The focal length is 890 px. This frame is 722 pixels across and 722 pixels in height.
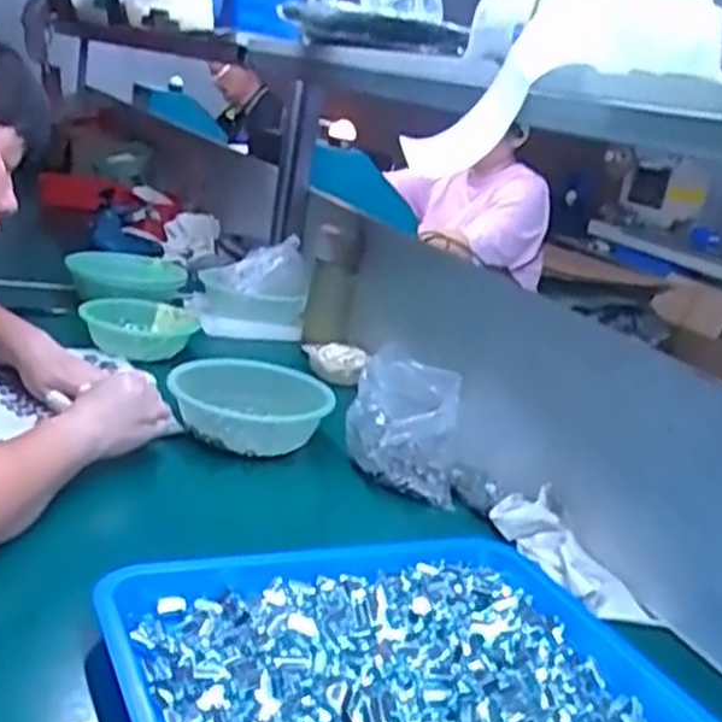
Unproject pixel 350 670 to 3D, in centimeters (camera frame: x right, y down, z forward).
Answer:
(-0.7, 21.2, 60.5)

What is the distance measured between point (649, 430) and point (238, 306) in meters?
0.72

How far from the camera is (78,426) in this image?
2.759 ft

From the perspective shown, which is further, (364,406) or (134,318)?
(134,318)

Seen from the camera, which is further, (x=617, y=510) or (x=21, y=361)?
(x=21, y=361)

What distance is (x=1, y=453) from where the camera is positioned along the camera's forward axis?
733 mm

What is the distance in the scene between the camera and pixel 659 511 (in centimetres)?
84.2

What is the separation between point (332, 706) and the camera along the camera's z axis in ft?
1.83

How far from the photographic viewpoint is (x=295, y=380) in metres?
1.06

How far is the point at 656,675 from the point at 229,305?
2.959ft

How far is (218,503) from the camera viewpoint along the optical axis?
3.159ft

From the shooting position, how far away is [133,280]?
1.46 m

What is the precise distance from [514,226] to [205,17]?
3.237 ft

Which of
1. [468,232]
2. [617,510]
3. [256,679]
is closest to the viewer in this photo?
[256,679]

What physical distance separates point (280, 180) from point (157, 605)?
117.5 centimetres

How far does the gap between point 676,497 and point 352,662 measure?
37.3 centimetres

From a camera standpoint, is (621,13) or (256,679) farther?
(621,13)

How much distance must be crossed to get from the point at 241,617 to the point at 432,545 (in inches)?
8.14

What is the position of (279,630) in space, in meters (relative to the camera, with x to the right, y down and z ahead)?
(-0.058, 0.190, 0.623)

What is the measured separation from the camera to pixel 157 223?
6.106 ft

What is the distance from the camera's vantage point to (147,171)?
233.2 cm

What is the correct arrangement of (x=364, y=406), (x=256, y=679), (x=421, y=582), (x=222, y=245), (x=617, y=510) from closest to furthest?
(x=256, y=679), (x=421, y=582), (x=617, y=510), (x=364, y=406), (x=222, y=245)

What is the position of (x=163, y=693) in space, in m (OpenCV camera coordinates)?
(-0.129, 0.217, 0.574)
